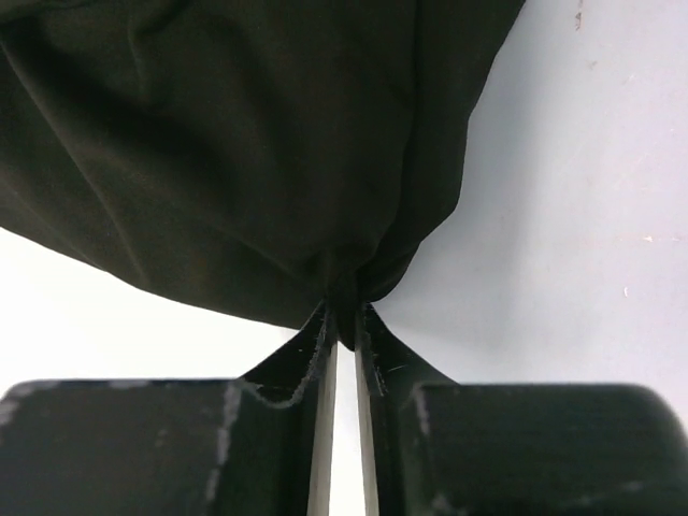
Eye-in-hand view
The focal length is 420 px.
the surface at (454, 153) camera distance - 4.6 inches.
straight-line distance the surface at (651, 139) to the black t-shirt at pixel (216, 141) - 4.6 inches.
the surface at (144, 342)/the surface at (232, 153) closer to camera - The surface at (232, 153).
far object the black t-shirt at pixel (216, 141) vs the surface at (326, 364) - The black t-shirt at pixel (216, 141).
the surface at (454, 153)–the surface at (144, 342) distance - 7.4 inches.
